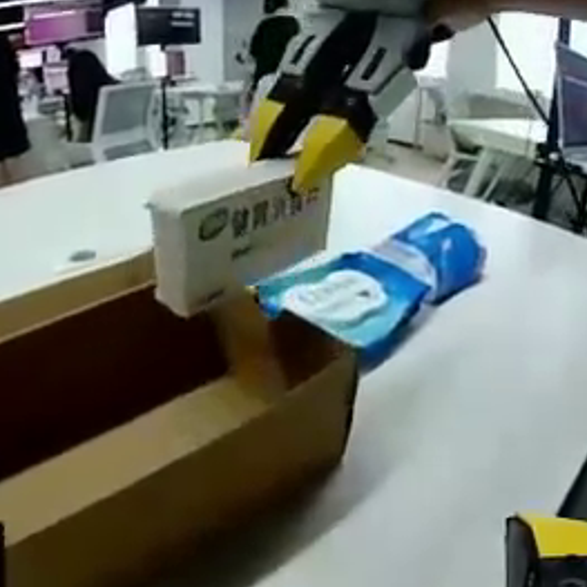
Let's figure out how wide the box located at [233, 226] is. Use centimeters.
About 6.3 cm
distance camera the box located at [233, 226]
Use centimeters.
About 23.9 cm
